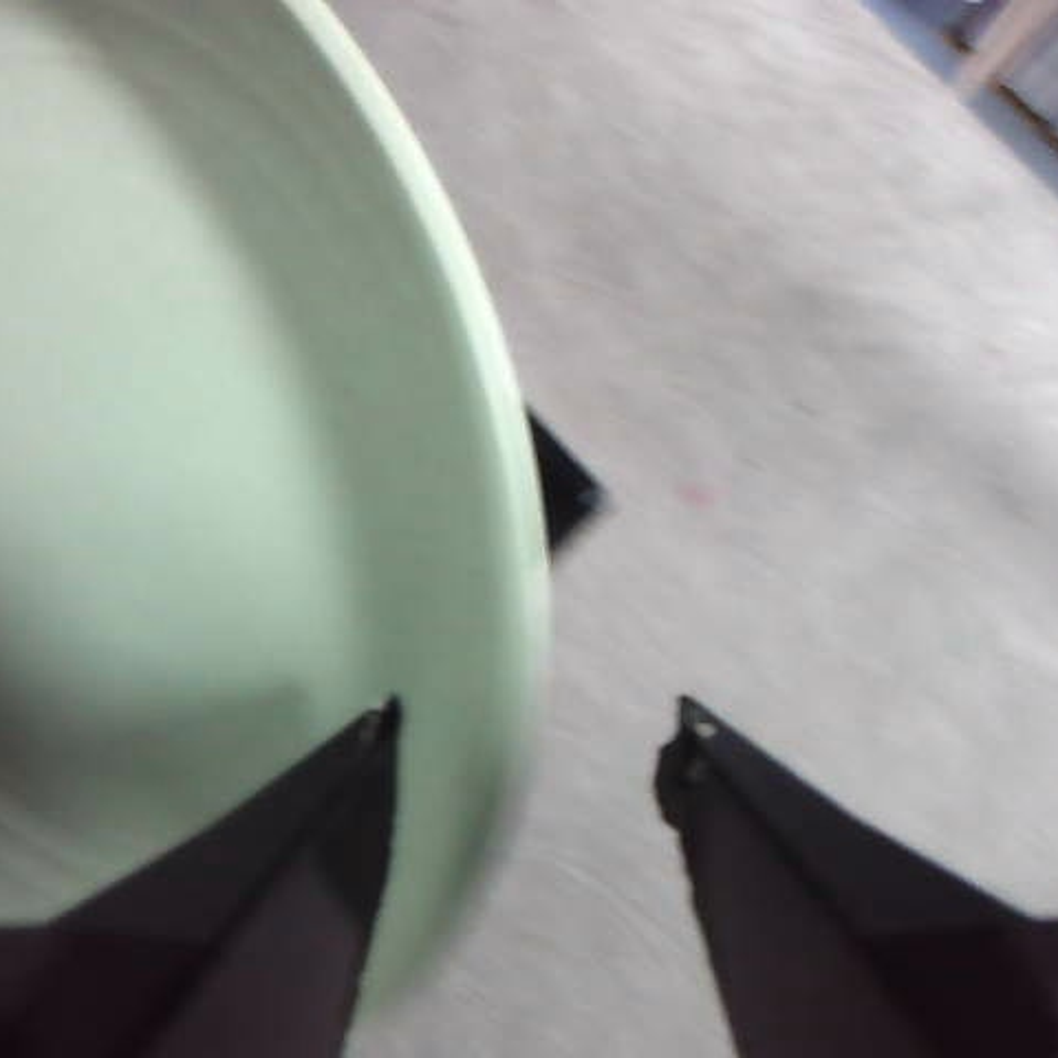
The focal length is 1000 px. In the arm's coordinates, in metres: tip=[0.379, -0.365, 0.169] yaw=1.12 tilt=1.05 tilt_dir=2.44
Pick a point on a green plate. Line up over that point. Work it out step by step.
Green plate: at (179, 490)
Spot straight below the gripper: (504, 808)
Gap right in the picture: about -0.050 m
Gap up in the picture: about 0.053 m
Picture right, in the arm's axes = (cos(yaw), sin(yaw)) = (cos(1.12), sin(1.12)) = (0.436, 0.900)
Picture up, in the arm's axes = (-sin(yaw), cos(yaw)) = (-0.900, 0.436)
Move = gap right * picture right + gap up * picture up = -0.050 * (0.436, 0.900) + 0.053 * (-0.900, 0.436) = (-0.070, -0.022) m
Goal = tip + move = (0.379, -0.365) + (-0.070, -0.022) = (0.309, -0.387) m
Length of the move = sqrt((-0.070)^2 + (-0.022)^2) = 0.073 m
Already lined up (within 0.02 m)? 0.073 >= 0.02, so no
